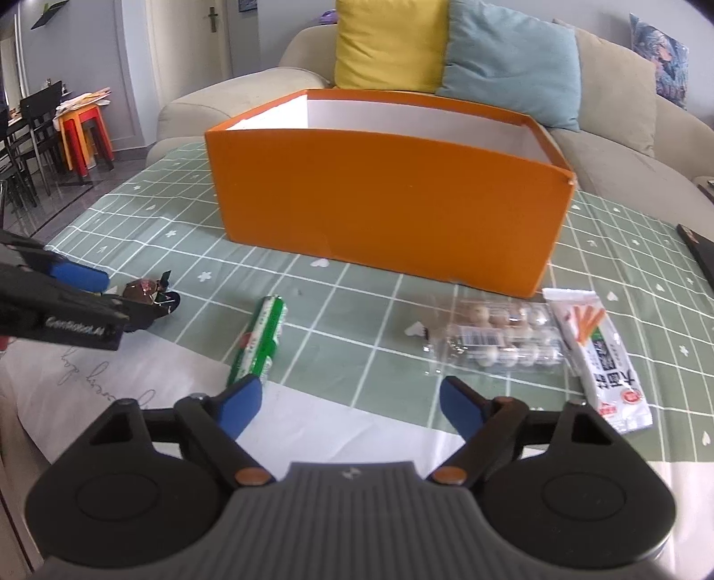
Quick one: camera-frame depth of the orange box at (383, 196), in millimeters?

About 233 millimeters.

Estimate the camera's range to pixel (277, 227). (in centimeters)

About 28 centimeters.

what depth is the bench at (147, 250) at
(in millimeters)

About 313 millimeters.

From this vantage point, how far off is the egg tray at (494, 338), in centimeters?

About 21 centimeters.

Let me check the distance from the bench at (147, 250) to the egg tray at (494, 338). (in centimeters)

About 34 centimeters.

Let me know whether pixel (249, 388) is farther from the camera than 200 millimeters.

No.

